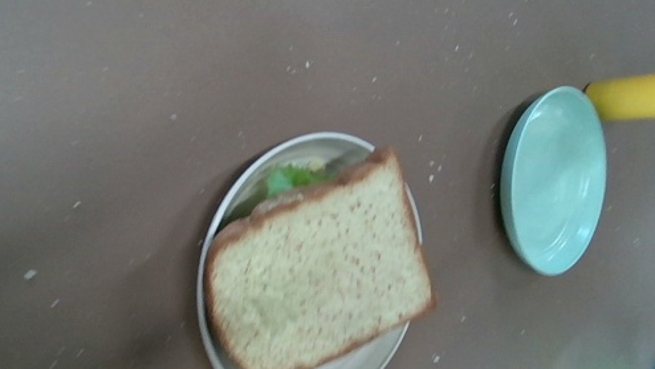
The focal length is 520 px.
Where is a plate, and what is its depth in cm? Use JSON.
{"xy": [554, 161], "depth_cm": 56.3}
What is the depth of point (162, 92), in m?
0.304
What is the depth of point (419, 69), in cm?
43.3
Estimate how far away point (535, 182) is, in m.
0.544
